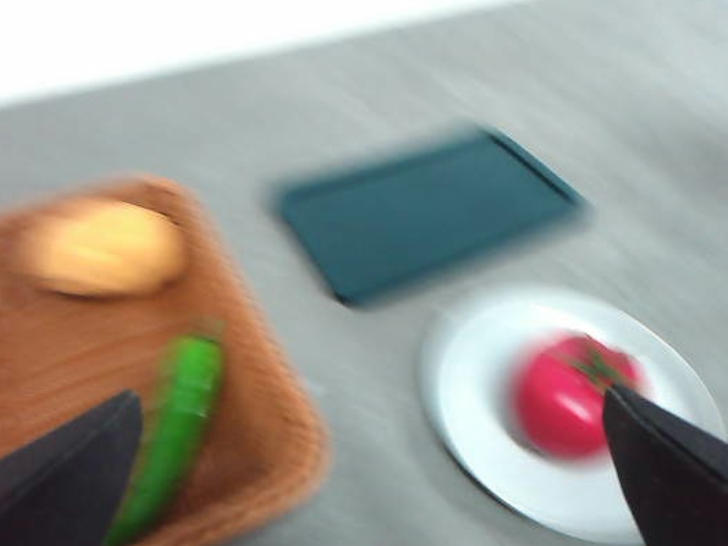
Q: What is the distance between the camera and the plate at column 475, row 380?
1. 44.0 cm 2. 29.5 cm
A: 1.
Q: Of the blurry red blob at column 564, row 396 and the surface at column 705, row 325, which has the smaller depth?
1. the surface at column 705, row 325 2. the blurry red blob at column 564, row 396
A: 2.
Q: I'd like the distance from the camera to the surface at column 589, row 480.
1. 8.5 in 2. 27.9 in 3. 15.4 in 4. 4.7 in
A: 3.
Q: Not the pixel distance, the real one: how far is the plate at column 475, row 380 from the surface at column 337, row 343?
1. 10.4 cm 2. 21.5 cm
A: 1.
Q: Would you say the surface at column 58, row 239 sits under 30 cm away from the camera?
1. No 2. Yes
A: 1.
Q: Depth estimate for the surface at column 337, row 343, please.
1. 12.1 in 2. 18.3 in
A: 2.
